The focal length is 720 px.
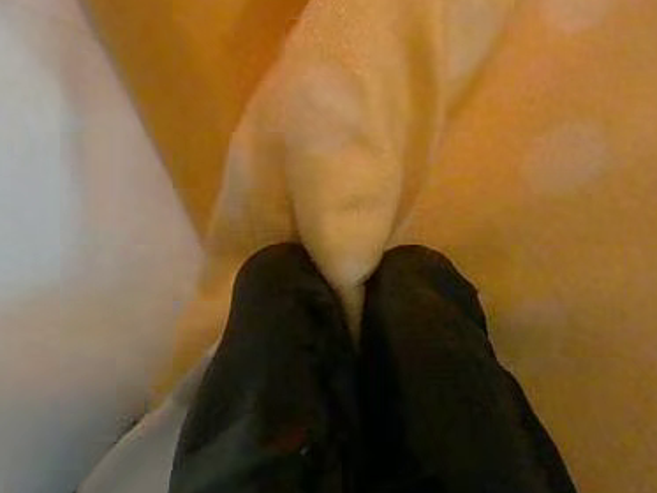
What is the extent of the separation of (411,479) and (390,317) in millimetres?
18

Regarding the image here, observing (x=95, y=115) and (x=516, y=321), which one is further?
(x=95, y=115)

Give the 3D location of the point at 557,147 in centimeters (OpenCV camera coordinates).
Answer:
(3.0, -1.3, 9.5)

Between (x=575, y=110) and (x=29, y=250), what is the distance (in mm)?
83

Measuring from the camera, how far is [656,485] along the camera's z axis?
0.078 meters

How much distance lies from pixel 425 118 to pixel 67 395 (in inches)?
2.74

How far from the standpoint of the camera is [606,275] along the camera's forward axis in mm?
89

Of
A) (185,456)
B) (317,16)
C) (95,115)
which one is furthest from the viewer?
(95,115)

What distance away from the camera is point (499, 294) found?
0.299 ft

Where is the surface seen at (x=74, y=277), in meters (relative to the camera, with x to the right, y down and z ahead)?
(-0.040, 0.005, 0.111)

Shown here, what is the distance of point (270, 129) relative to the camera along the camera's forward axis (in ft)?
0.292

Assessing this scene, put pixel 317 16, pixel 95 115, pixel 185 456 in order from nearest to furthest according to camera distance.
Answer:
pixel 185 456, pixel 317 16, pixel 95 115

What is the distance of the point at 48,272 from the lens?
0.362ft

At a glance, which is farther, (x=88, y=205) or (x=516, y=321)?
(x=88, y=205)

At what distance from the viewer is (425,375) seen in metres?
0.069

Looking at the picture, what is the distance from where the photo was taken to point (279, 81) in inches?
3.53

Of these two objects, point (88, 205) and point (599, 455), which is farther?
point (88, 205)

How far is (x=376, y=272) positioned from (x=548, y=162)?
30 mm

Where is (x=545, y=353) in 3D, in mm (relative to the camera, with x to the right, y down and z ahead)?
(26, 13, 87)

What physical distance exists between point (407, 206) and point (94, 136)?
52 mm

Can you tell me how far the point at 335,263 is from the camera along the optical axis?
8.2 centimetres

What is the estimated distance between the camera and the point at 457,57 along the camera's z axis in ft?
0.310
